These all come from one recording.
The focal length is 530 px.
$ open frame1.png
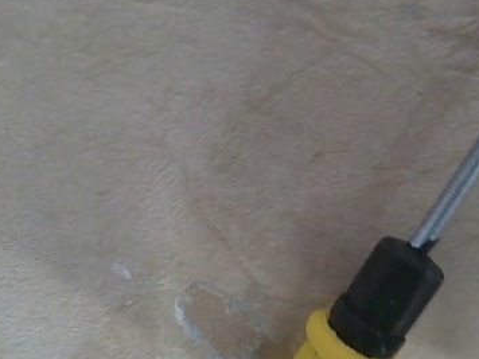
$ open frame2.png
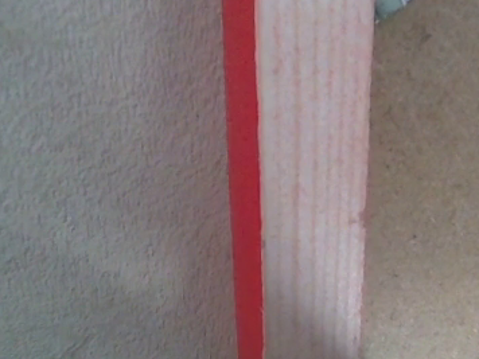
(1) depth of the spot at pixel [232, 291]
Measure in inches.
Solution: 3.6 inches.
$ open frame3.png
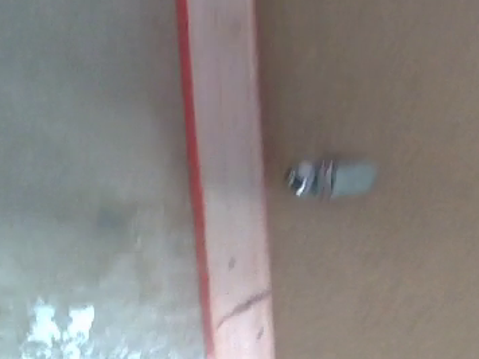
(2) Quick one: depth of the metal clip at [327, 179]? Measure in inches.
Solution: 5.6 inches.
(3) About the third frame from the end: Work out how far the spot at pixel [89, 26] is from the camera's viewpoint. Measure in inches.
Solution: 4.2 inches.
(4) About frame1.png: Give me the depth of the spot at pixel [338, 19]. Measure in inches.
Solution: 3.9 inches.
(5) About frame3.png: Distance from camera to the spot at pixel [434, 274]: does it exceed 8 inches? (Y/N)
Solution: N.
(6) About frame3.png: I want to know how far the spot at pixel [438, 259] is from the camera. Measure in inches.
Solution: 5.9 inches.
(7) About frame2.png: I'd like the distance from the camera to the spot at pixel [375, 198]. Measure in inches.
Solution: 3.3 inches.
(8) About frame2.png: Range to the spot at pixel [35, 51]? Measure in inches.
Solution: 3.0 inches.
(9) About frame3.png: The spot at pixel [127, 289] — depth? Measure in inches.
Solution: 5.6 inches.
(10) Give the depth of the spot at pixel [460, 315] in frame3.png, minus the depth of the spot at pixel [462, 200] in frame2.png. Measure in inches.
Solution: 2.6 inches.
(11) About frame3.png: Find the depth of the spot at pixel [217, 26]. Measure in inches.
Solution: 5.3 inches.
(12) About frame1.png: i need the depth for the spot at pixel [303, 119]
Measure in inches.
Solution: 4.0 inches.
